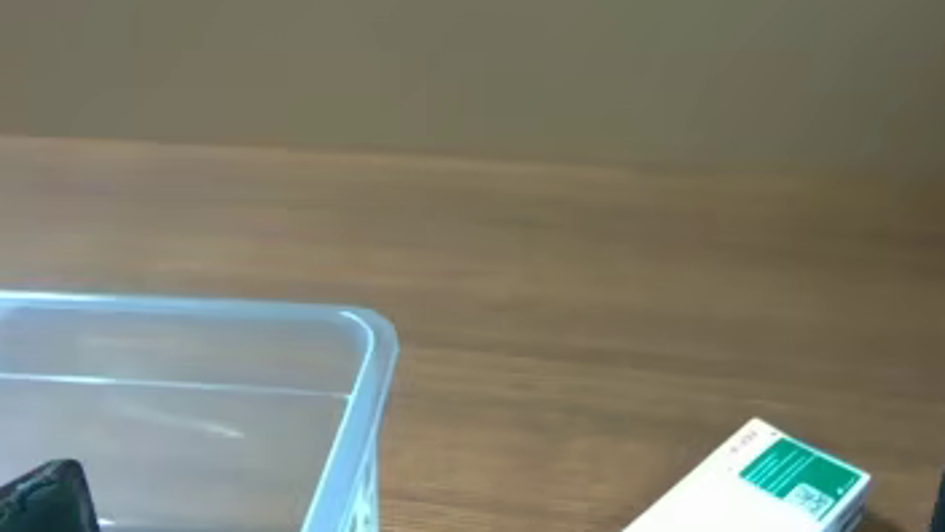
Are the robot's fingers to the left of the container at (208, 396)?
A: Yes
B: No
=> B
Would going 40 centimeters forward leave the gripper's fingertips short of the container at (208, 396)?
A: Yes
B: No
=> B
